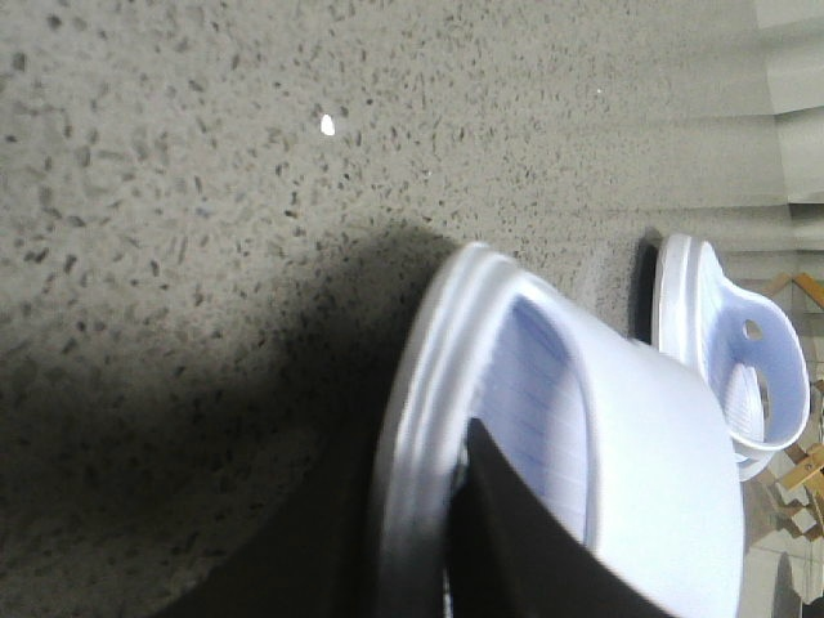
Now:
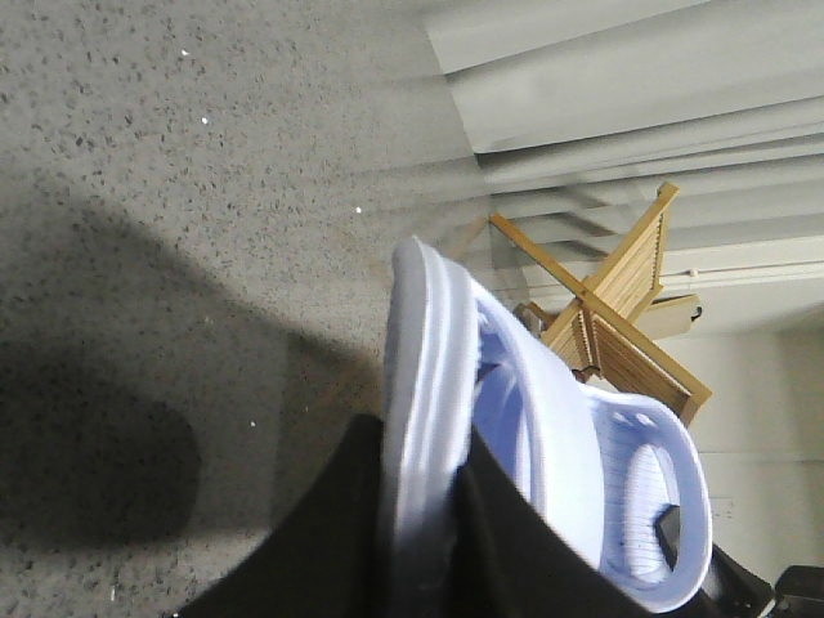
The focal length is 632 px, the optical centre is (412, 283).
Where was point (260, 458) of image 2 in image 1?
hidden
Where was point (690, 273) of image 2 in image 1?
out of view
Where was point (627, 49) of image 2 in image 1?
out of view
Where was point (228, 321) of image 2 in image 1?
hidden
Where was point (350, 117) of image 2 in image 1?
[694, 160]
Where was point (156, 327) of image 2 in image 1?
hidden
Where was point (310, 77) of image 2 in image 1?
[670, 119]
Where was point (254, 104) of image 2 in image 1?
[626, 146]
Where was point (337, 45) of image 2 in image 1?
[695, 85]
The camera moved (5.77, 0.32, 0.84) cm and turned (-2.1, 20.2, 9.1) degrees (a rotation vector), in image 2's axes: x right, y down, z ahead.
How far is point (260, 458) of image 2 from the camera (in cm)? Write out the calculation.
Match in image 1: hidden, so can't triangulate
Depth by eye ≈ 29.7 cm
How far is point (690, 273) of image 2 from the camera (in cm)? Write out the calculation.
Match in image 1: out of view, so can't triangulate
Depth by eye ≈ 149.0 cm
